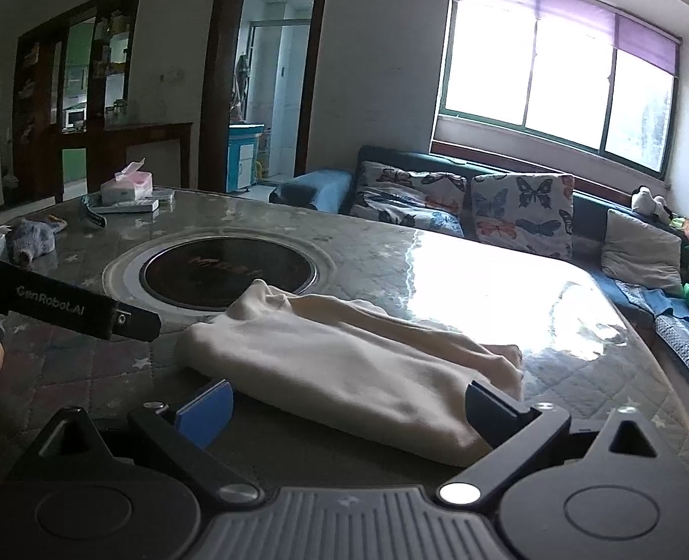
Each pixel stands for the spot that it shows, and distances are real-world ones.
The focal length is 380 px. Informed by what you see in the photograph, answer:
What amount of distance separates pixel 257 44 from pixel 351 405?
4.848m

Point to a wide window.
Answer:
(556, 77)

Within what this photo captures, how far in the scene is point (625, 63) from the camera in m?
2.062

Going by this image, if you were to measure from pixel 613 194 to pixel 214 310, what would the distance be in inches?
111.07

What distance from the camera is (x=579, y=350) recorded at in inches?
15.26

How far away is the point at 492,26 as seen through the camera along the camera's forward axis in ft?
7.665

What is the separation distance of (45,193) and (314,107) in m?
3.137

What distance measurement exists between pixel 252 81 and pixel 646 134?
4295 millimetres

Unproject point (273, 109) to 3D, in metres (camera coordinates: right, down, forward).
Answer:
(-0.877, -2.122, 4.286)

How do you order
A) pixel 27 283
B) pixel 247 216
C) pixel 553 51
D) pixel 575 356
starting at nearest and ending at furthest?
pixel 27 283 < pixel 575 356 < pixel 247 216 < pixel 553 51

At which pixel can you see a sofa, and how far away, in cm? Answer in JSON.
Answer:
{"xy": [577, 225], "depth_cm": 194.0}

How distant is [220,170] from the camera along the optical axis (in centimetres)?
275.6

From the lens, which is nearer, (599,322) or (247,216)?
(599,322)

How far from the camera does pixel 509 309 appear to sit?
0.470 meters

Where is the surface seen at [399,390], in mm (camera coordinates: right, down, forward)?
(40, 81, 267)

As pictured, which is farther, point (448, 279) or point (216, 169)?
point (216, 169)

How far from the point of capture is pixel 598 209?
188.1 centimetres

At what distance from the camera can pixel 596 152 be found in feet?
8.056

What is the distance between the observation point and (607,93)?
2.241m
